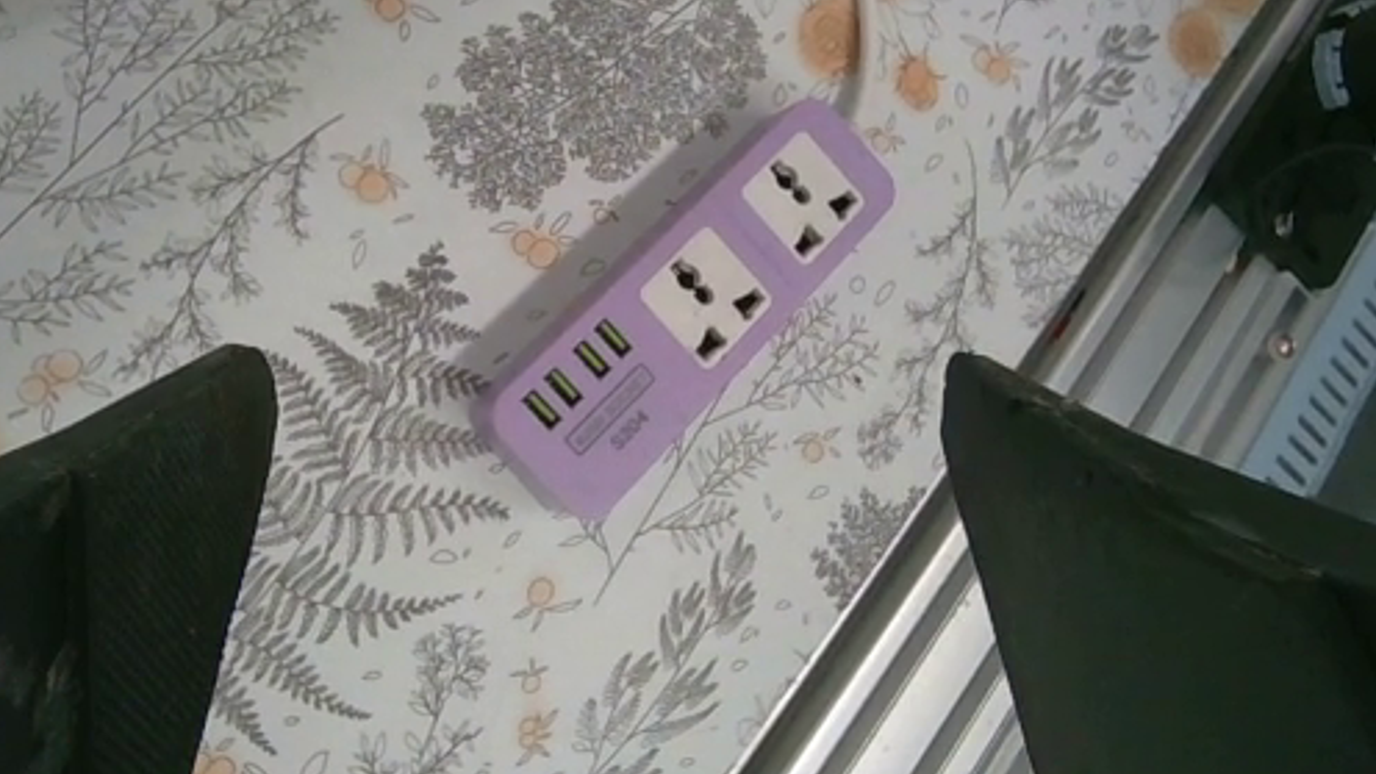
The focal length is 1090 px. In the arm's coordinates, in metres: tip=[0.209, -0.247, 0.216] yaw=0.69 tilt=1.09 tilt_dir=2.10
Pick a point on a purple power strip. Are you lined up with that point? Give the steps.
Purple power strip: pixel (689, 320)
Where the gripper would land if lowered straight down: (424, 420)
Gap right in the picture ~ 0.079 m
Gap up in the picture ~ 0.031 m
Picture right, in the arm's axes = (cos(yaw), sin(yaw)) = (cos(0.69), sin(0.69)) = (0.771, 0.637)
Picture up, in the arm's axes = (-sin(yaw), cos(yaw)) = (-0.637, 0.771)
Move = gap right * picture right + gap up * picture up = 0.079 * (0.771, 0.637) + 0.031 * (-0.637, 0.771) = (0.041, 0.074) m
Goal = tip + move = (0.209, -0.247) + (0.041, 0.074) = (0.250, -0.173) m
Distance to move = sqrt(0.041**2 + 0.074**2) = 0.085 m
Lined up (within 0.02 m)? 0.085 >= 0.02, so no
